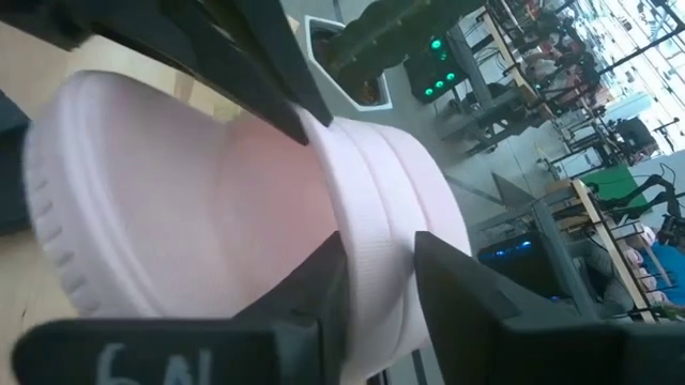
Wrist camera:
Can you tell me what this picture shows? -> Black gripper fingers are holding a pale pink slip-on sandal by its strap, with a busy workspace of tables and equipment tilted in the background.
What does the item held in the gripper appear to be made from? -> It looks like it is made of soft foam or rubber.
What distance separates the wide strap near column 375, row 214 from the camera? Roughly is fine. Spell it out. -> Ten centimetres.
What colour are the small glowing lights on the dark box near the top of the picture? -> Green
